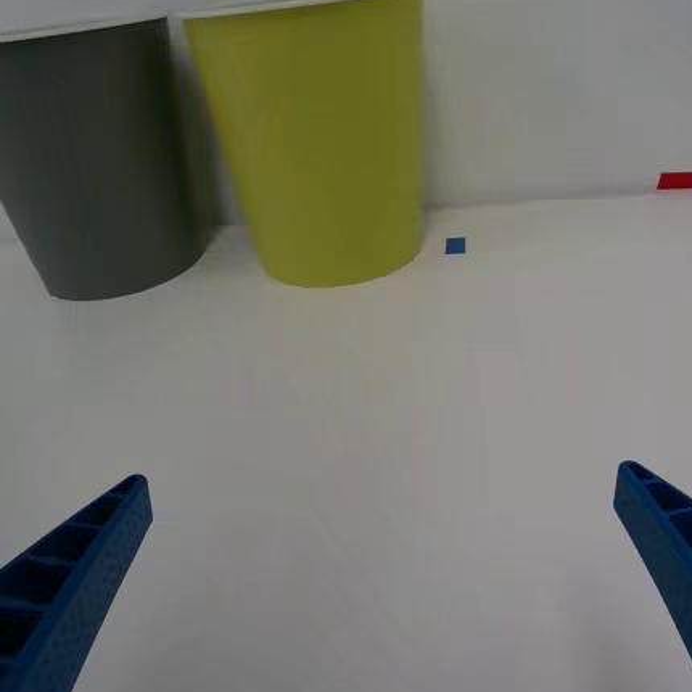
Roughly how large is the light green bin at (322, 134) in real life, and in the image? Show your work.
Real size ~ 23.0 cm
Edges: (303, 1), (334, 286)
Size in the image = sqrt((334 - 303)**2 + (286 - 1)**2) = 287 px
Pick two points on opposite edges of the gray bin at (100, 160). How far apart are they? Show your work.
Real size ~ 23.3 cm
Edges: (69, 27), (115, 295)
Size in the image = sqrt((115 - 69)**2 + (295 - 27)**2) = 272 px
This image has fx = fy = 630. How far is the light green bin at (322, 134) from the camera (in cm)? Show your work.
Distance = focal length * real size / size in the image = 630 * 23.0 / 287 = 50.5 cm
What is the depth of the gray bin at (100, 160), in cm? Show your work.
Distance = focal length * real size / size in the image = 630 * 23.3 / 272 = 54.0 cm
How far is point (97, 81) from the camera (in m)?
0.487
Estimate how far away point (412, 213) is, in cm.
57.1
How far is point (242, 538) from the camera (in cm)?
31.8
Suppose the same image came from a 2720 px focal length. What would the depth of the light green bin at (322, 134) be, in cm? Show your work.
Distance = focal length * real size / size in the image = 2720 * 23.0 / 287 = 218.0 cm
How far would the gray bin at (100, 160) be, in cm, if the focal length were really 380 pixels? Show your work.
Distance = focal length * real size / size in the image = 380 * 23.3 / 272 = 32.6 cm
